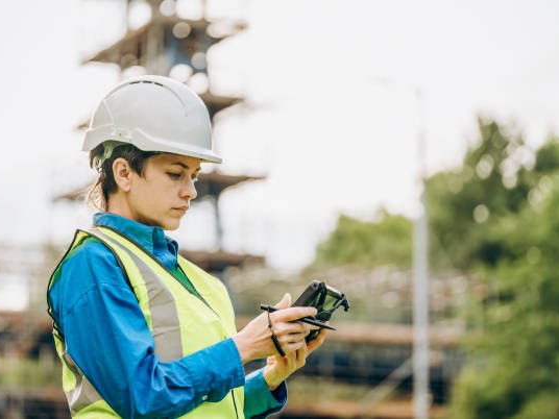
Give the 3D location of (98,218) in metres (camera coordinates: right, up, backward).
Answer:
(-0.55, -0.03, -3.29)

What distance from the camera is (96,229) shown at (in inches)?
126

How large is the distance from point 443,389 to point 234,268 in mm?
12505

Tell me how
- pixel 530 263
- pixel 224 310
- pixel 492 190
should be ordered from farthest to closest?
pixel 492 190, pixel 530 263, pixel 224 310

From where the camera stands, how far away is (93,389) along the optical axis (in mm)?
2997

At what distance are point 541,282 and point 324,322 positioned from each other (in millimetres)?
28217

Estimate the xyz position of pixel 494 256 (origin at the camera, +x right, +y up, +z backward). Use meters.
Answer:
(12.93, -2.85, -64.64)

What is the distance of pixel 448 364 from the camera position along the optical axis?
145 feet

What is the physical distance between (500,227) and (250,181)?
772 inches

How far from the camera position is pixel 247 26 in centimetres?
3418

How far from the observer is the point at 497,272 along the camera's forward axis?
32.9 m

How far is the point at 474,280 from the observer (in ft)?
160

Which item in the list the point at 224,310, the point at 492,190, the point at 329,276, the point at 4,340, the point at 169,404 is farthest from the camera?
the point at 492,190

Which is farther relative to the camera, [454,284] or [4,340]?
[454,284]

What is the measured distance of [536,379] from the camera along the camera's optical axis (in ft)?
103

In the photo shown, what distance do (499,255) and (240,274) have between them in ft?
82.5

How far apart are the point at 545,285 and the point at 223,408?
2845 centimetres

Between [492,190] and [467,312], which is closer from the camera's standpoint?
[467,312]

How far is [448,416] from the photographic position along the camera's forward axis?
36.7 meters

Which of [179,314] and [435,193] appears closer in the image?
[179,314]

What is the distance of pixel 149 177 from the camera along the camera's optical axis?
3250 millimetres

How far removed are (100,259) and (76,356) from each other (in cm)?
28

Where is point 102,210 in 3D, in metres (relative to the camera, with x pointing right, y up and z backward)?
(-0.56, 0.00, -3.38)
